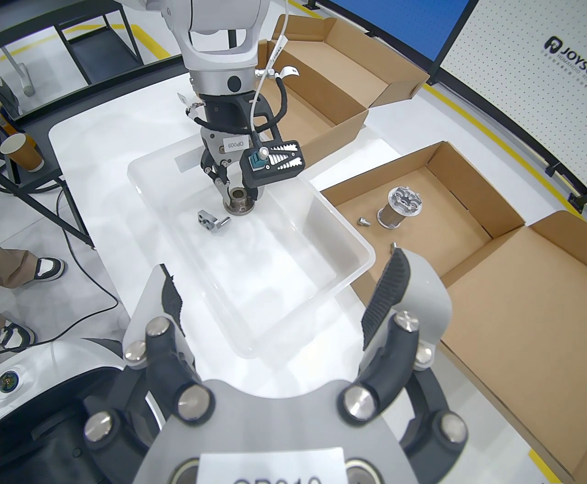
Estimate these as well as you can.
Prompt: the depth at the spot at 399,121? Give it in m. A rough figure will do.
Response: 1.55 m

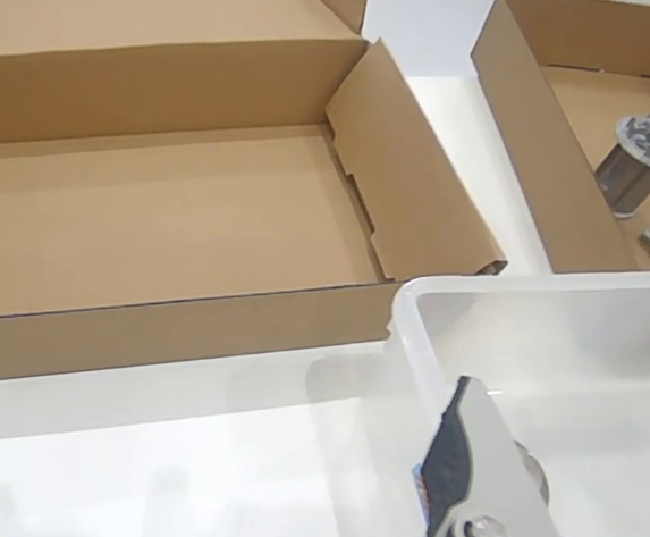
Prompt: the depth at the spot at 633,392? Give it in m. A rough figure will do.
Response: 0.38 m

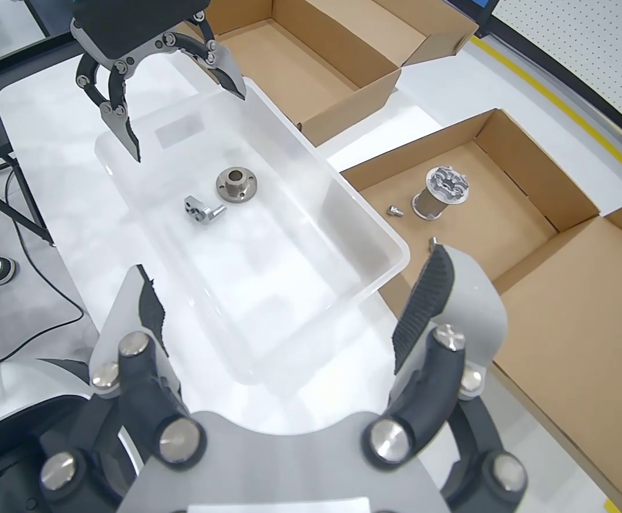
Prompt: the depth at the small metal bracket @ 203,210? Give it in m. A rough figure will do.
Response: 0.34 m

